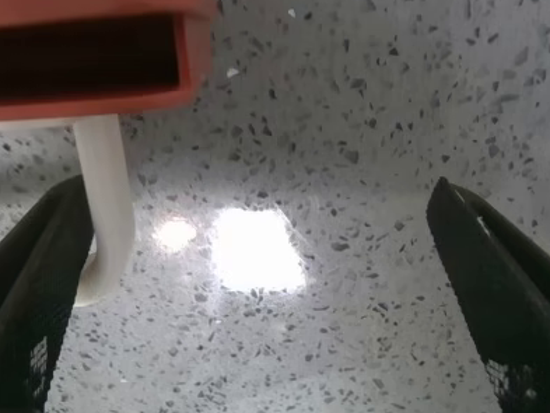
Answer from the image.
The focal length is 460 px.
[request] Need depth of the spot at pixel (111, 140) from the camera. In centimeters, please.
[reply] 11.1 centimeters
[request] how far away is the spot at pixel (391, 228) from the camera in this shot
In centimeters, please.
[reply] 15.5 centimeters
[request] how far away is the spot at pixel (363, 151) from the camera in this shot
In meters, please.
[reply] 0.145 meters
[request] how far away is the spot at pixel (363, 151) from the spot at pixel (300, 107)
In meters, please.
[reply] 0.024 meters
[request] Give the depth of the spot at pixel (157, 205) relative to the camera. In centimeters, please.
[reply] 14.7 centimeters
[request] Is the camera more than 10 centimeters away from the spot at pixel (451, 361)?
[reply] Yep
